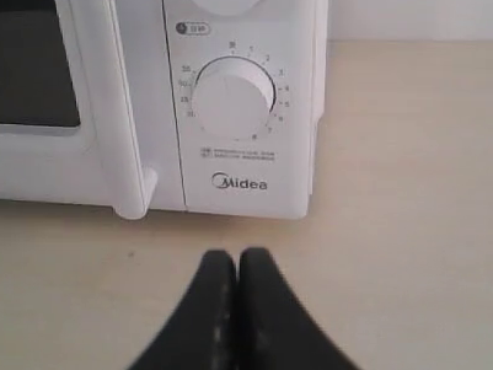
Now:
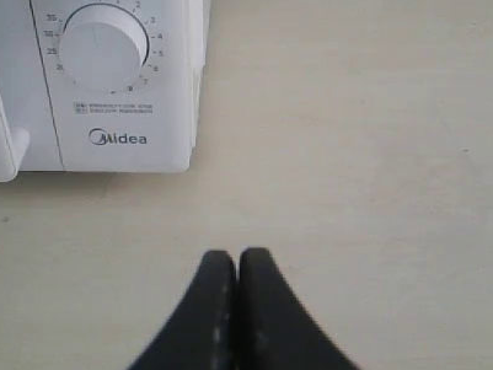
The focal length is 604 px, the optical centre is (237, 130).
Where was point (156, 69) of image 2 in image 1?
[281, 119]
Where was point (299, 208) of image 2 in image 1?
[419, 265]
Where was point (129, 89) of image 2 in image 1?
[254, 137]
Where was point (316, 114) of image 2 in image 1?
[438, 167]
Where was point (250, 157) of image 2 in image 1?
[367, 208]
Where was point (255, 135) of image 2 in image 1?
[372, 186]
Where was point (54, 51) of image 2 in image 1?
[187, 99]
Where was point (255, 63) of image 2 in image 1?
[373, 110]
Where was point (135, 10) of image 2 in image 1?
[265, 63]
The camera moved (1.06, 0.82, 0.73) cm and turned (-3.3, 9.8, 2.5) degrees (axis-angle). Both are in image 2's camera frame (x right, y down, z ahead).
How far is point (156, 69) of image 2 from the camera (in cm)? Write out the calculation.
Match in image 1: (281, 119)
Lens distortion: small
With the camera's turn undone = (281, 119) rotated by (3.3, -9.8, -2.5) degrees = (176, 84)
Disparity in x = 176 - 156 = 20 px
Pixels from centre = 176 - 237 = -61 px
Depth = (focal length × move right - pixels from centre × move ahead) / disparity = (604 × 1.06 - (-61) × 0.73) / 20 = (640.24 - (-44.53)) / 20 = 684.77 / 20 = 34.2 cm
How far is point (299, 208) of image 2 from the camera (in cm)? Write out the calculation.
Match in image 1: (419, 265)
Lens distortion: small
With the camera's turn undone = (419, 265) rotated by (3.3, -9.8, -2.5) degrees = (314, 219)
Disparity in x = 314 - 299 = 15 px
Pixels from centre = 314 - 237 = 77 px
Depth = (focal length × move right - pixels from centre × move ahead) / disparity = (604 × 1.06 - 77 × 0.73) / 15 = (640.24 - 56.21) / 15 = 584.03 / 15 = 38.9 cm
